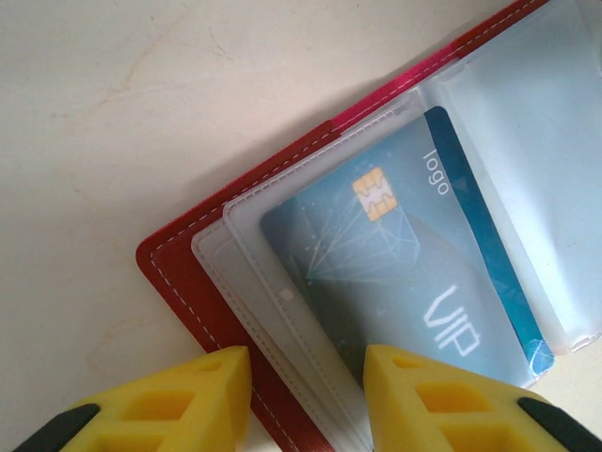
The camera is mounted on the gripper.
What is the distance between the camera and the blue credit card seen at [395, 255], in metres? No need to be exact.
0.09
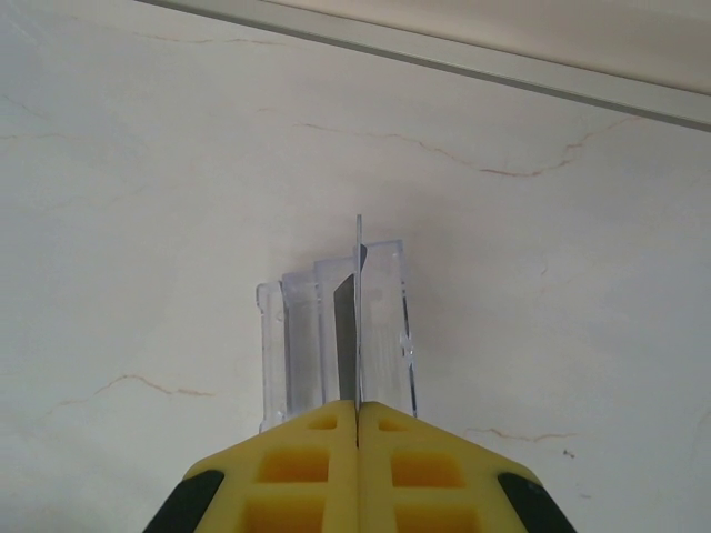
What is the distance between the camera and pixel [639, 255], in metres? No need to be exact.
0.27
